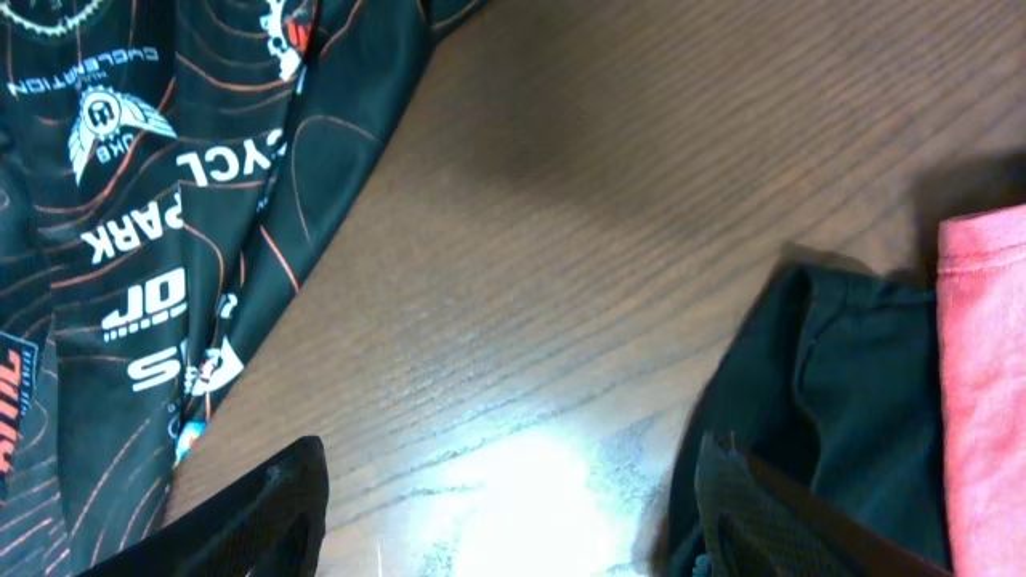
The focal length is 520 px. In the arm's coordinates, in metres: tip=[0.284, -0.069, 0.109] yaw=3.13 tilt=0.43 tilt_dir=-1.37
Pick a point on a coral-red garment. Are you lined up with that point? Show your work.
Coral-red garment: pixel (981, 279)
Going straight down, the gripper lands at: (538, 369)
Error right in the image ≈ 0.153 m
Error up in the image ≈ 0.037 m
Image right, in the arm's axes = (cos(yaw), sin(yaw)) = (cos(3.13), sin(3.13)) = (-1.000, 0.012)
Image up, in the arm's axes = (-sin(yaw), cos(yaw)) = (-0.012, -1.000)
Move = error right · image right + error up · image up = 0.153 · (-1.000, 0.012) + 0.037 · (-0.012, -1.000) = (-0.153, -0.035) m
Target = tip + move = (0.284, -0.069) + (-0.153, -0.035) = (0.131, -0.104) m
Length of the move = √((-0.153)² + (-0.035)²) = 0.157 m
Lined up (within 0.02 m)? 0.157 ≥ 0.02, so no
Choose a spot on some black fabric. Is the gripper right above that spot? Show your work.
Black fabric: pixel (821, 398)
Going straight down, the gripper lands at: (538, 369)
Error right in the image ≈ 0.108 m
Error up in the image ≈ -0.008 m
Image right, in the arm's axes = (cos(yaw), sin(yaw)) = (cos(3.13), sin(3.13)) = (-1.000, 0.012)
Image up, in the arm's axes = (-sin(yaw), cos(yaw)) = (-0.012, -1.000)
Move = error right · image right + error up · image up = 0.108 · (-1.000, 0.012) + (-0.008) · (-0.012, -1.000) = (-0.108, 0.009) m
Target = tip + move = (0.284, -0.069) + (-0.108, 0.009) = (0.176, -0.060) m
Length of the move = √((-0.108)² + 0.009²) = 0.108 m
Lined up (within 0.02 m)? 0.108 ≥ 0.02, so no
